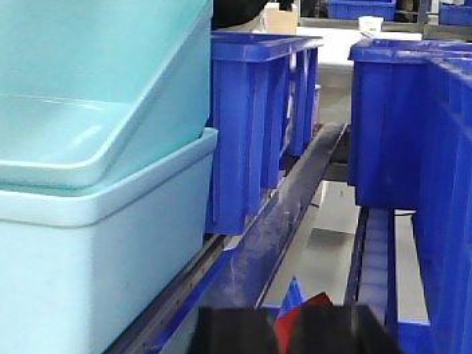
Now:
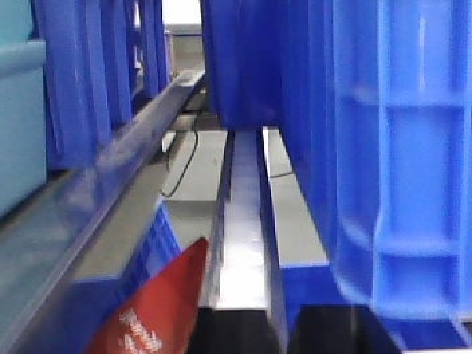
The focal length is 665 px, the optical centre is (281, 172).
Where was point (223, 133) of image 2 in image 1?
[357, 207]
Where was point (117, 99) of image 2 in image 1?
[267, 168]
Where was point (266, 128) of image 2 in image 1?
[399, 210]
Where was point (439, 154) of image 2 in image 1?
out of view
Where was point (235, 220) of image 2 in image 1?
hidden
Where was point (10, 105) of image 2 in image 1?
[185, 191]
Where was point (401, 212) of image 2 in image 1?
out of view
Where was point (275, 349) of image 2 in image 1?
on the gripper
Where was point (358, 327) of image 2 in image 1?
on the gripper
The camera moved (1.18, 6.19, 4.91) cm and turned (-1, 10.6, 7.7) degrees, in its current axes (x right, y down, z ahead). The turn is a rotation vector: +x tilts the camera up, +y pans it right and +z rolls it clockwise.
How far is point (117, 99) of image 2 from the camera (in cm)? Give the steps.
Same point in image 1: (267, 168)
Lens distortion: small
With the camera's turn undone = (267, 168) rotated by (1, -10.6, -7.7) degrees = (141, 167)
Parallax in y = 167 - 99 = 68 px
Pixels from centre = 167 - 172 = -5 px
Depth = (focal length * move down - pixels from centre * move ahead) / parallax = (665 * 6.19 - (-5) * 4.91) / 68 = (4116.35 - (-24.55)) / 68 = 4140.9 / 68 = 60.9 cm
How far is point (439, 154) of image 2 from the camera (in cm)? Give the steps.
Same point in image 1: out of view, so can't triangulate
Estimated depth ~ 24.1 cm
